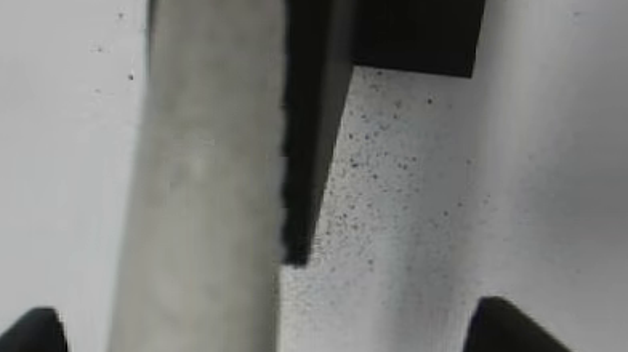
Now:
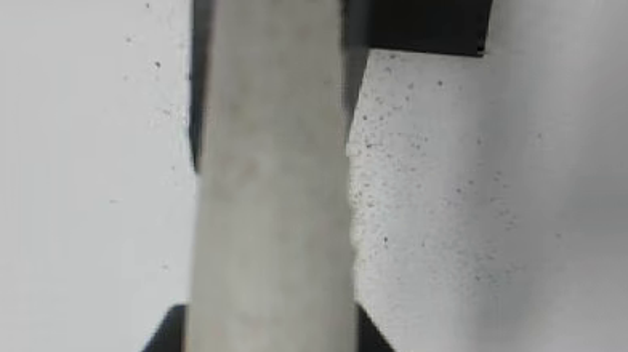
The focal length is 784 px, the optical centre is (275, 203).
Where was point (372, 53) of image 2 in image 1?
[357, 69]
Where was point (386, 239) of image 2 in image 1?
[371, 261]
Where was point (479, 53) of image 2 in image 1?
[468, 72]
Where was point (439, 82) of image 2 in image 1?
[428, 100]
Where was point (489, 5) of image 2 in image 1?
[481, 22]
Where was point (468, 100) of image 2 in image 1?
[457, 119]
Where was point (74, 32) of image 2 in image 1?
[43, 42]
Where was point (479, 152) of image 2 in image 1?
[468, 174]
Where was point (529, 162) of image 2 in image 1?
[520, 184]
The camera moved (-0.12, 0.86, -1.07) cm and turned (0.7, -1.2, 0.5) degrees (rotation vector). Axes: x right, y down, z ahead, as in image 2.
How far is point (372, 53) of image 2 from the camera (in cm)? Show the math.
Match in image 1: (357, 69)
Lens distortion: small
With the camera's turn undone = (357, 69) rotated by (-0.7, 1.2, -0.5) degrees = (372, 78)
Parallax in y = 78 - 53 = 25 px
Pixels from centre = 78 - 203 = -125 px
Depth = (focal length * move down - pixels from centre * move ahead) / parallax = (784 * 0.86 - (-125) * (-1.07)) / 25 = (674.24 - 133.75) / 25 = 540.49 / 25 = 21.6 cm
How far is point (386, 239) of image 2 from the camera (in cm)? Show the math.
Match in image 1: (371, 261)
Lens distortion: small
With the camera's turn undone = (371, 261) rotated by (-0.7, 1.2, -0.5) degrees = (388, 270)
Parallax in y = 270 - 239 = 31 px
Pixels from centre = 270 - 203 = 67 px
Depth = (focal length * move down - pixels from centre * move ahead) / parallax = (784 * 0.86 - 67 * (-1.07)) / 31 = (674.24 - (-71.69)) / 31 = 745.93 / 31 = 24.1 cm
